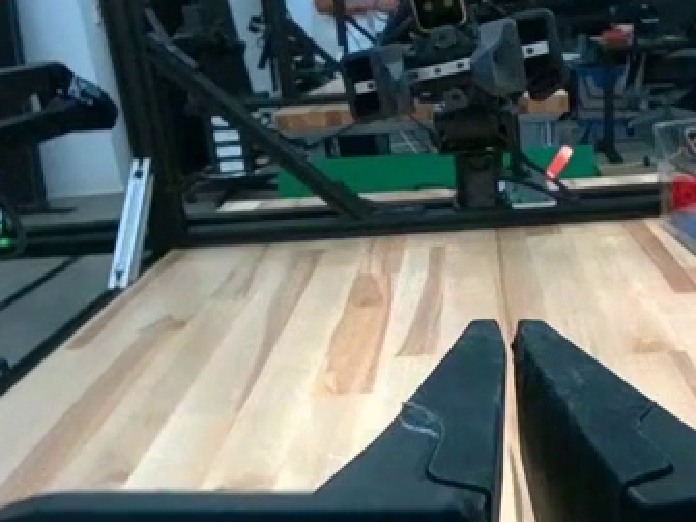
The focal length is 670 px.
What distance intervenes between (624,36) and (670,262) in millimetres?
3752

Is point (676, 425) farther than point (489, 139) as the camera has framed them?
No

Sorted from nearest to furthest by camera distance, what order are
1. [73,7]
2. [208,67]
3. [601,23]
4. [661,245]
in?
[661,245] → [208,67] → [601,23] → [73,7]

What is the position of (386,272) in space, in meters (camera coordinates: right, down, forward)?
(0.041, 0.011, 0.670)

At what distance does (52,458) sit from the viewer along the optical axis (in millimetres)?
450

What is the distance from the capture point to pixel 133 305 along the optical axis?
0.676 meters

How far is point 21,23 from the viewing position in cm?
452.3

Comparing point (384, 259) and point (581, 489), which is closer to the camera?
point (581, 489)

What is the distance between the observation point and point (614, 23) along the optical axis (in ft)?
13.074

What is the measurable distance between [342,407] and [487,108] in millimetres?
378

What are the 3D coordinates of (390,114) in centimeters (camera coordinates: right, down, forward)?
(3.9, -12.9, 59.4)

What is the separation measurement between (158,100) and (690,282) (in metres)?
0.581

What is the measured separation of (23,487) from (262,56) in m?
2.318

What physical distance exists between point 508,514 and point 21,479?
28.9 centimetres

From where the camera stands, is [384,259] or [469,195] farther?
[469,195]

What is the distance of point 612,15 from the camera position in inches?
161.74

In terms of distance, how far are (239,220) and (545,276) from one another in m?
0.404

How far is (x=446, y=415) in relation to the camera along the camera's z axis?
0.236 ft

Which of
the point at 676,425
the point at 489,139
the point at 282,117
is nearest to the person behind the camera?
the point at 676,425

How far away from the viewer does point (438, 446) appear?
0.214ft

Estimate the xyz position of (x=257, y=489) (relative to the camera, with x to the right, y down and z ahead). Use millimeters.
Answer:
(-47, 126, 388)

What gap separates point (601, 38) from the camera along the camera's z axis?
3.979m

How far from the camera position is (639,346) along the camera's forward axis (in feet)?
1.530
